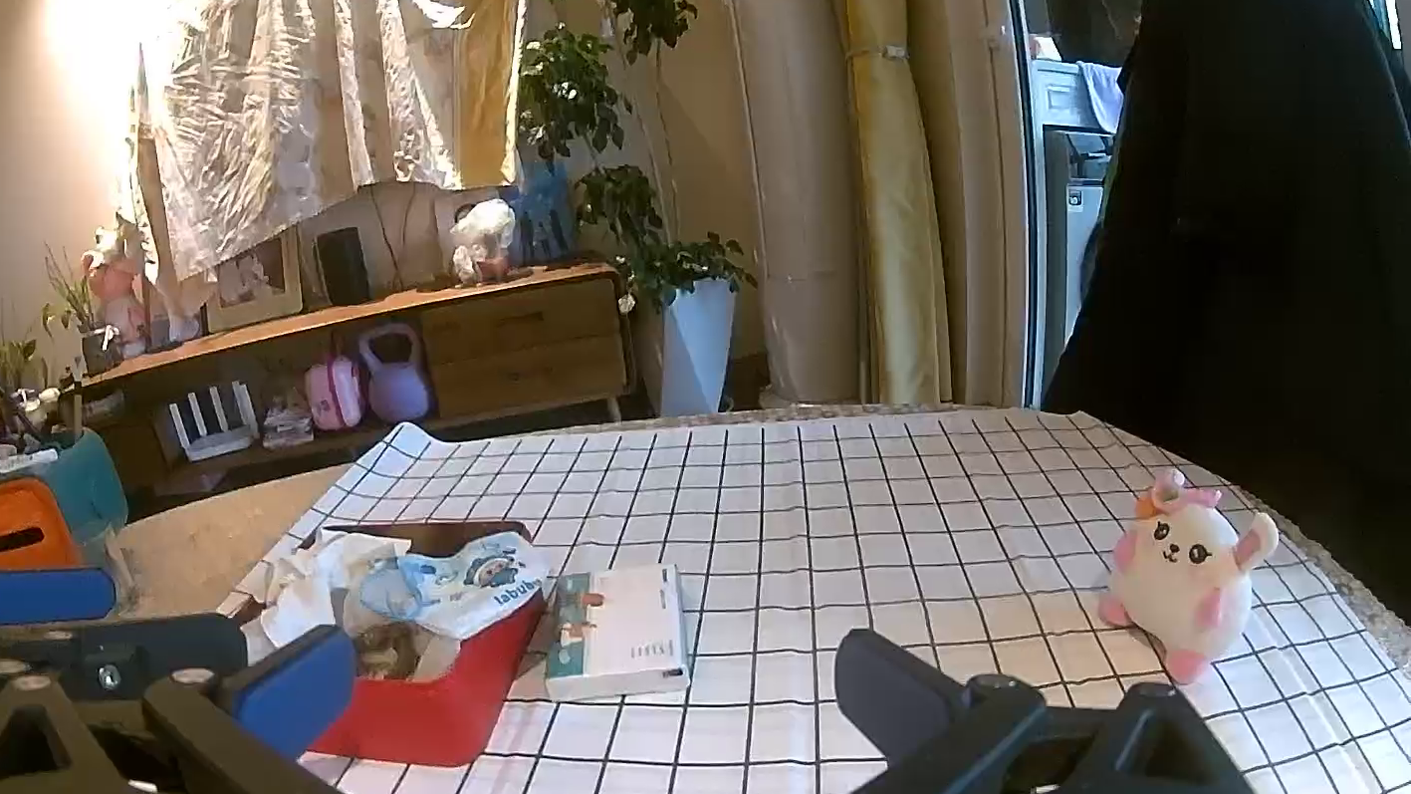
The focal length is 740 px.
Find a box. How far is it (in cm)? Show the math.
Location: (622, 643)
Opposite edges: (558, 637), (681, 626)
Size in the image = √((681 − 558)² + (637 − 626)²) = 123 px
Real size ≈ 7.7 cm
Depth = focal length × real size / size in the image = 740 × 7.7 / 123 = 46.3 cm
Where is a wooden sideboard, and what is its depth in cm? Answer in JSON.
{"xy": [534, 341], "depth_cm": 187.6}
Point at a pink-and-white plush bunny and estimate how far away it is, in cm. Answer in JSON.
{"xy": [1181, 566], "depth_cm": 32.9}
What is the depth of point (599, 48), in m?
1.718
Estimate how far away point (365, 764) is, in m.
0.398
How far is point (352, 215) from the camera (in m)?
2.005
